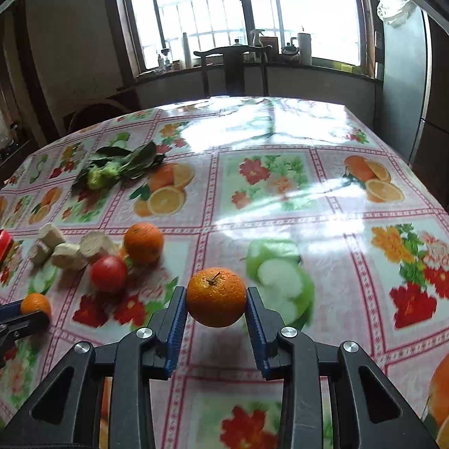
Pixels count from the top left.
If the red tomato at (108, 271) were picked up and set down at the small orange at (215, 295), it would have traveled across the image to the right.
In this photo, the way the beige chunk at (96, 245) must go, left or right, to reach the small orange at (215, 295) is right.
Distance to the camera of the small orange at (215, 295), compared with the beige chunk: closer.
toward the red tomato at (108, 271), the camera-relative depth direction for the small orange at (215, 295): farther
